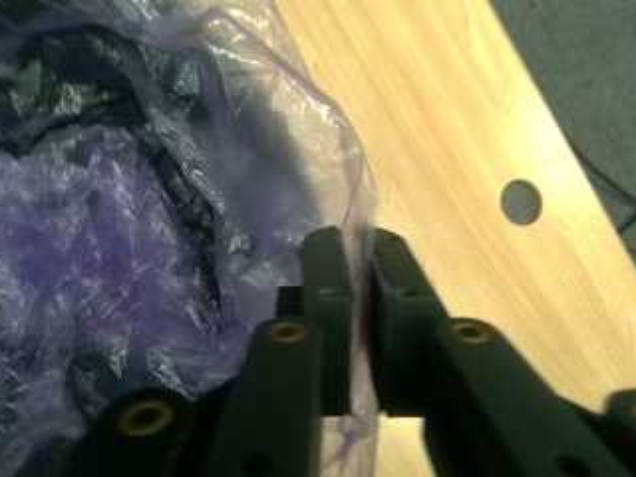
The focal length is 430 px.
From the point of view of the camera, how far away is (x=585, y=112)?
1.211m

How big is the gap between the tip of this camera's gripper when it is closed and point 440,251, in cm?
34.5

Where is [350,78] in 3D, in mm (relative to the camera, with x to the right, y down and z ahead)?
(33, -160, 431)

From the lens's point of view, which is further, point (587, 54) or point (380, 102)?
point (587, 54)

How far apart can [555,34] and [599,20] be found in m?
0.155

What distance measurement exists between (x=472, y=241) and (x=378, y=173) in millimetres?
119

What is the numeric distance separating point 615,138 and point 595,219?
0.960 m

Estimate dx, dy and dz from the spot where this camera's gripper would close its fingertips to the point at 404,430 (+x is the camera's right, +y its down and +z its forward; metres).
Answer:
(0.077, 0.180, 0.307)

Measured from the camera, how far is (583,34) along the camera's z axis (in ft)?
4.028

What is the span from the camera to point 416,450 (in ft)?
1.379

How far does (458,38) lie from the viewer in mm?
457

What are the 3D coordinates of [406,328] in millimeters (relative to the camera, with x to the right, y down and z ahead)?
(16, 17, 80)

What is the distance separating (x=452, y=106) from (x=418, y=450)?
348 millimetres

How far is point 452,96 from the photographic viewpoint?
0.451 meters

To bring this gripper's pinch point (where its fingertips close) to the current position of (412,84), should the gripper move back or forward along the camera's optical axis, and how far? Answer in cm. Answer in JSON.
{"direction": "forward", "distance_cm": 33.1}

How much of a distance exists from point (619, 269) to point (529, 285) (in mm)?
113

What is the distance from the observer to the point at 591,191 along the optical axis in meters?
0.475

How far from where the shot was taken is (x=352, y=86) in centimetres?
43.1

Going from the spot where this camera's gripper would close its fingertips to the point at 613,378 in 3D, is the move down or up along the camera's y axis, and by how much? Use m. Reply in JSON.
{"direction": "down", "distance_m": 0.144}

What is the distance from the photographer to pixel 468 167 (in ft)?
1.473

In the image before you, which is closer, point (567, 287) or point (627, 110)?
point (567, 287)

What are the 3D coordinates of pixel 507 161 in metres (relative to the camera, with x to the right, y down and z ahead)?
(0.201, -0.081, 0.459)

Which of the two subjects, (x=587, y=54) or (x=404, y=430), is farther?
(x=587, y=54)

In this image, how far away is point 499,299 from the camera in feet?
1.464

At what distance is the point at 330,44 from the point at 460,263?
255mm
